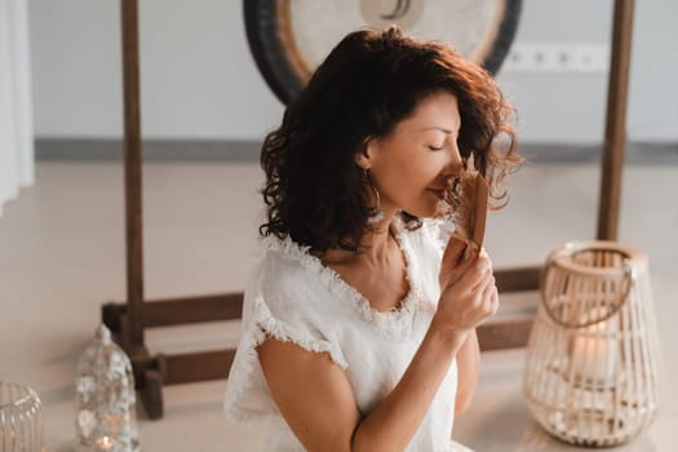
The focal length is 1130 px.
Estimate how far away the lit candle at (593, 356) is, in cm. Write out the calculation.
Edges: (595, 324), (594, 383)
Real size ≈ 11.8 cm
Size in pixels = √((595 − 594)² + (383 − 324)²) = 59 px
Depth = focal length × real size / size in pixels = 1130 × 11.8 / 59 = 226.0 cm
